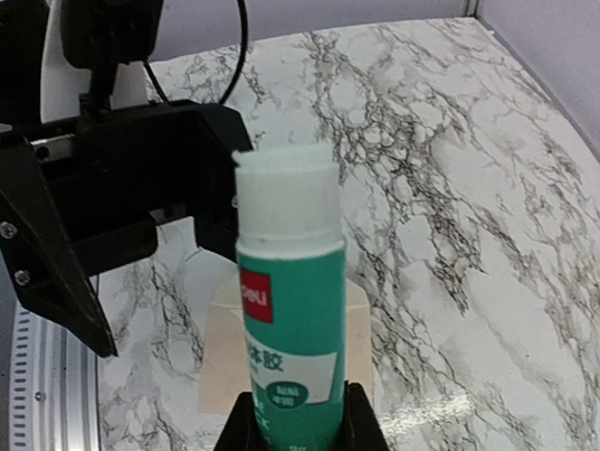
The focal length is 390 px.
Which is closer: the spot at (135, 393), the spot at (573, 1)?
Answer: the spot at (135, 393)
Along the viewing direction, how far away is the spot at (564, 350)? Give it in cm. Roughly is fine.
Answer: about 33 cm
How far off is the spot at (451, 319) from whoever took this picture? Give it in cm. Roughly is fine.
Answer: about 36 cm
